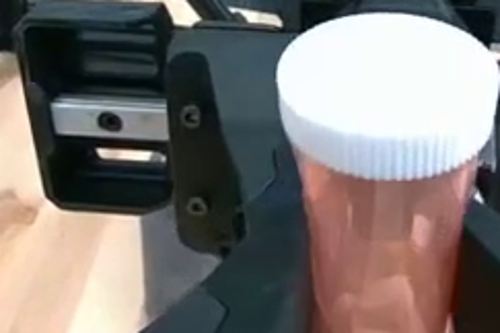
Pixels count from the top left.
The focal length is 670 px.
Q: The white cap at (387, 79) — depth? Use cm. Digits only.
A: 8.0
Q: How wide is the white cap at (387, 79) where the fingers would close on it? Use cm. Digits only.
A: 2.5
